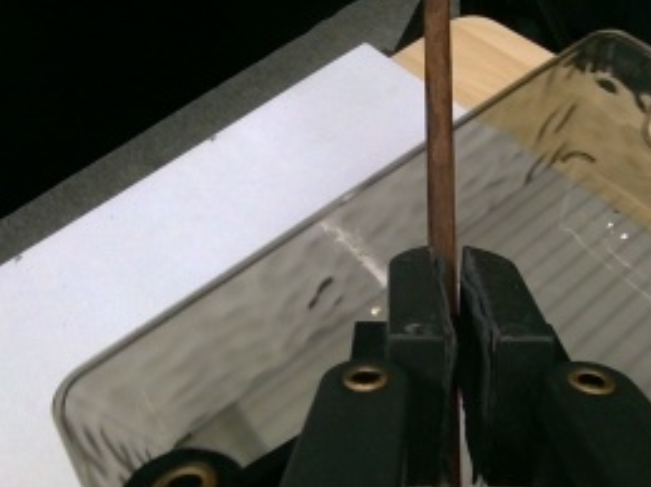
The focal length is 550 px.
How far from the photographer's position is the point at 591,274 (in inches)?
9.53

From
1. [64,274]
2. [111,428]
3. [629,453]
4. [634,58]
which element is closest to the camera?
[629,453]

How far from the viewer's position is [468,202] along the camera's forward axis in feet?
0.85

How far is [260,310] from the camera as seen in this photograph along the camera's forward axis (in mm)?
216

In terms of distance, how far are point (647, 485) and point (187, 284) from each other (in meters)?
0.26

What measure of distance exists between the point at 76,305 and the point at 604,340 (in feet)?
0.84

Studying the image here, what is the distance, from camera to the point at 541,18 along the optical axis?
3.745ft

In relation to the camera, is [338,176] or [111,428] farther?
[338,176]

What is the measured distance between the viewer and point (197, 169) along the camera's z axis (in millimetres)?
332

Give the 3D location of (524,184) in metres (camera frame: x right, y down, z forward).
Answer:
(0.104, -0.031, 0.278)

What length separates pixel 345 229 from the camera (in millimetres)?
215

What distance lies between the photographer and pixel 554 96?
244 mm

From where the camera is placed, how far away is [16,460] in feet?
0.83

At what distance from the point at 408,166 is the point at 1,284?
0.23 metres

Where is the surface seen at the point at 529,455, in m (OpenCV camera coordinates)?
(0.028, 0.029, 0.071)

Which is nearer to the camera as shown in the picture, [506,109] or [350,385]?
[350,385]

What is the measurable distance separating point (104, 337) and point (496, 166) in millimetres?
207

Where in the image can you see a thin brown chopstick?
(438, 114)
